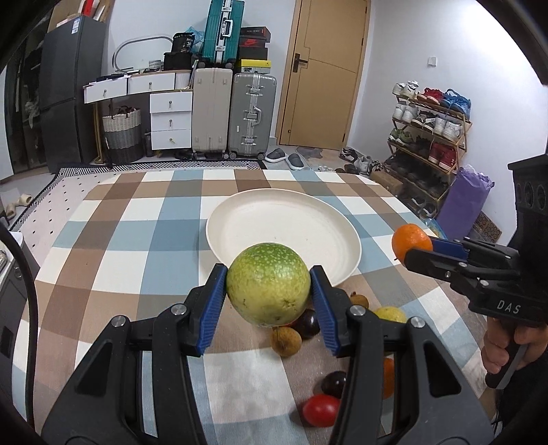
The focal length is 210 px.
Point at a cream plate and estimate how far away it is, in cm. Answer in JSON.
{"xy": [240, 233], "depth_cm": 27.7}
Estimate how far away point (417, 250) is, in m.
0.130
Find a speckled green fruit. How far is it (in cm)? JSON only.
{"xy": [269, 284], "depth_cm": 9.5}
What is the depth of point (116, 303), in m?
0.158
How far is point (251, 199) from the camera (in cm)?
32.5
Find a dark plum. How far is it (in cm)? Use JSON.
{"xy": [334, 383], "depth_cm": 11.5}
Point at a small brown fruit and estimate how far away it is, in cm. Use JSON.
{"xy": [286, 342], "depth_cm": 14.3}
